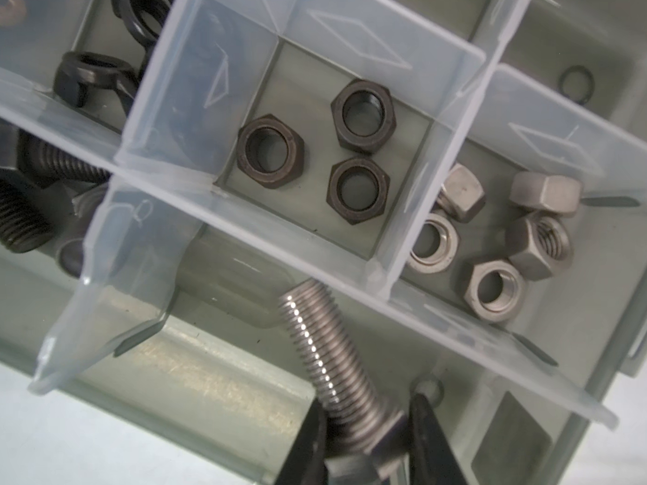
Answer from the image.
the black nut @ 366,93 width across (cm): 2.3
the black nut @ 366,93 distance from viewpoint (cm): 11.9
